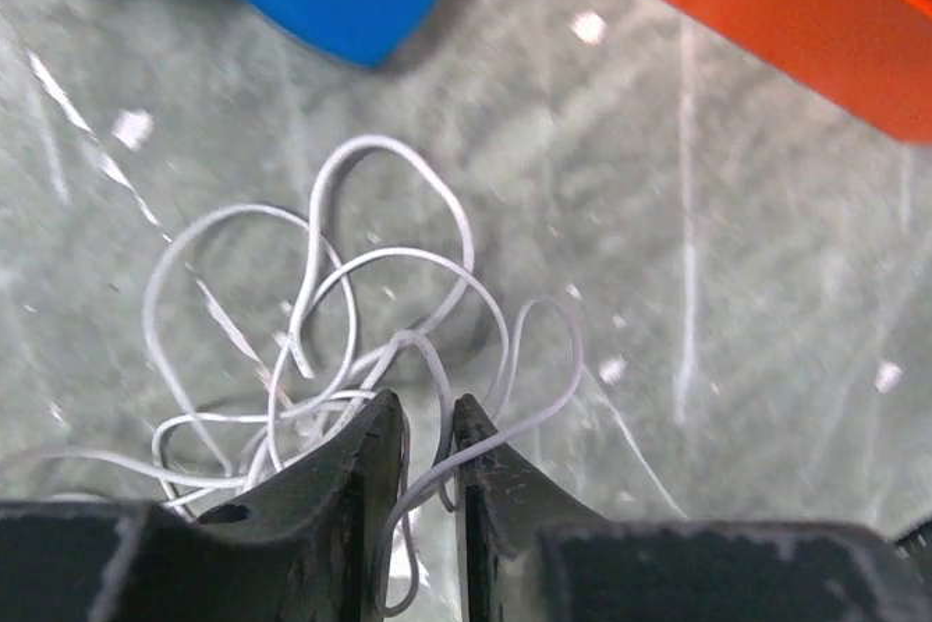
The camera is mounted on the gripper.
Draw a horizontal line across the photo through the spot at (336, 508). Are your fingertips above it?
Yes.
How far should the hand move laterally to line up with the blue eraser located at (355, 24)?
The arm's lateral step to align the jaws with the blue eraser located at (355, 24) is 1.4 centimetres left.
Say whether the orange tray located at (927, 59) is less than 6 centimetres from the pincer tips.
No
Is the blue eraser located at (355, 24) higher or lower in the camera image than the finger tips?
In the camera image, the blue eraser located at (355, 24) appears higher than the finger tips.
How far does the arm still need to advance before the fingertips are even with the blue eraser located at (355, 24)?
For the fingertips to be even with the blue eraser located at (355, 24), the arm must advance 4.4 centimetres.
